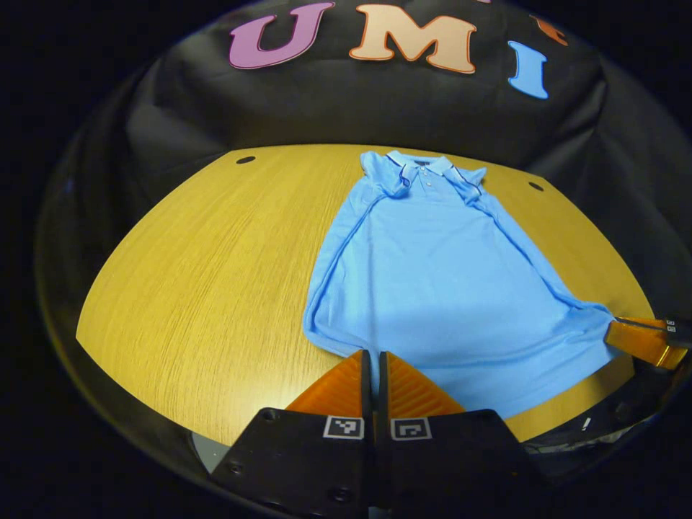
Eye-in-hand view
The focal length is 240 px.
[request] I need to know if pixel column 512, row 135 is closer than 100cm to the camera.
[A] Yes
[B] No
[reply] A
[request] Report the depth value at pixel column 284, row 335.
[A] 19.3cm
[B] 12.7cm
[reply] A
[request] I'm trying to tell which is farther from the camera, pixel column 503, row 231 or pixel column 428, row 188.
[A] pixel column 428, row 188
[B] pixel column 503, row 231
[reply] A
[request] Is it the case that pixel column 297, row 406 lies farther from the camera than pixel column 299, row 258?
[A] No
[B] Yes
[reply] A
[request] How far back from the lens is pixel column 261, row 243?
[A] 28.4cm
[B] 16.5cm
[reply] A
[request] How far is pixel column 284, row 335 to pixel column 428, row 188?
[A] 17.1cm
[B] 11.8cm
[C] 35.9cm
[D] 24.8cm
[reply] C
